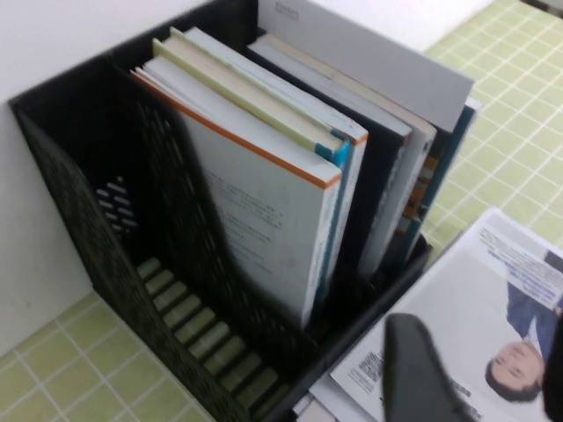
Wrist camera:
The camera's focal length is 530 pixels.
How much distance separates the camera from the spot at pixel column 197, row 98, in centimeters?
40.1

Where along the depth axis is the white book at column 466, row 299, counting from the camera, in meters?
0.557

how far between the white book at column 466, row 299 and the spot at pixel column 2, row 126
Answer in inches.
17.9

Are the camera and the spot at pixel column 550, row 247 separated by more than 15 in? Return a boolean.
True

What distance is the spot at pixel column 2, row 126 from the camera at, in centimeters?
40.5

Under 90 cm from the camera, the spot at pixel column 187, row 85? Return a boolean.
True

